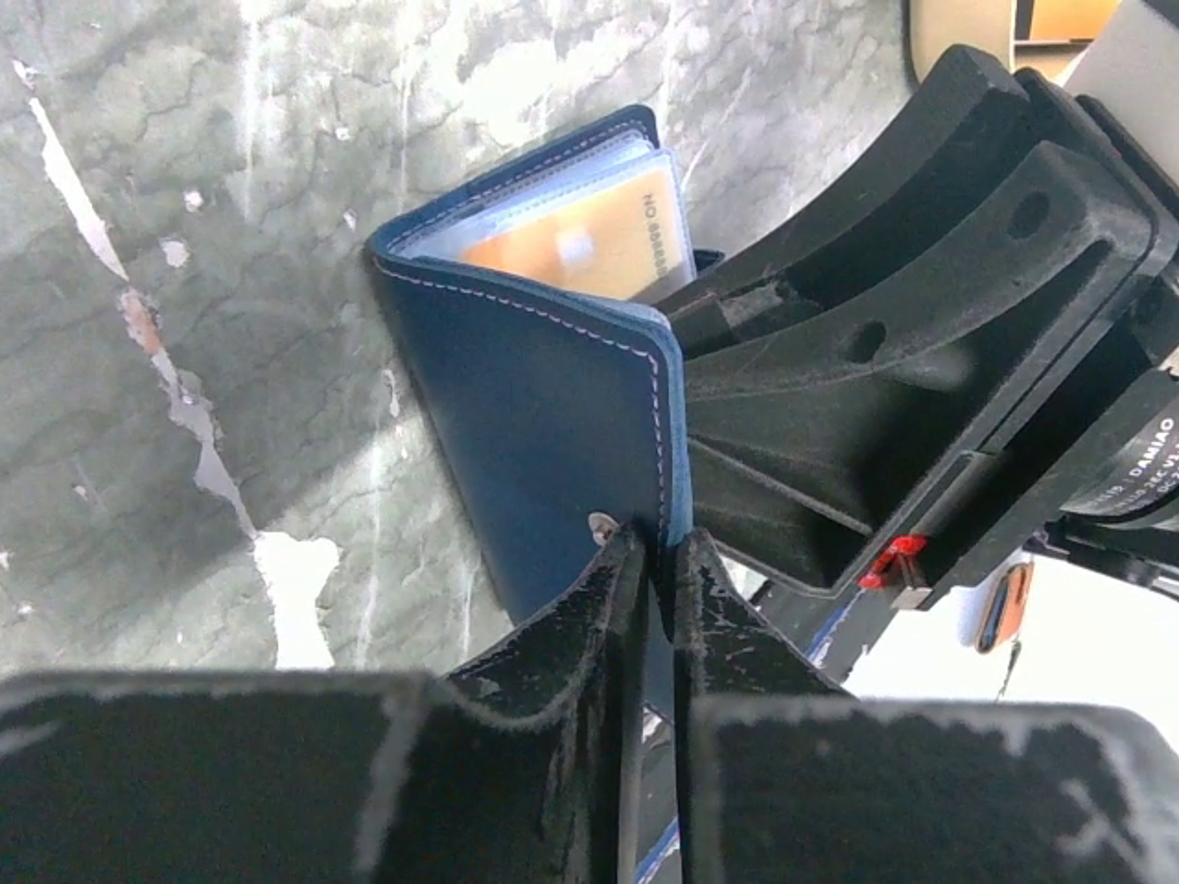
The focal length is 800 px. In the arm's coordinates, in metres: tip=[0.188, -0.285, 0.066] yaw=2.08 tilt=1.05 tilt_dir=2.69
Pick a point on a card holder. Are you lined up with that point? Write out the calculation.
Card holder: at (542, 363)
Where the gripper would land if it went straight down: (452, 464)
Gap right in the image ≈ -0.017 m, ignoring height (the point only appears right of the landing spot because of the viewpoint)
Gap up in the image ≈ 0.036 m
Image right, in the arm's axes = (cos(yaw), sin(yaw)) = (cos(2.08), sin(2.08)) = (-0.487, 0.873)
Image up, in the arm's axes = (-sin(yaw), cos(yaw)) = (-0.873, -0.487)
Move = gap right × image right + gap up × image up = -0.017 × (-0.487, 0.873) + 0.036 × (-0.873, -0.487) = (-0.023, -0.032) m
Goal = tip + move = (0.188, -0.285) + (-0.023, -0.032) = (0.165, -0.317) m
Length of the move = √((-0.023)² + (-0.032)²) = 0.039 m
Lined up (within 0.02 m)? 0.039 ≥ 0.02, so no
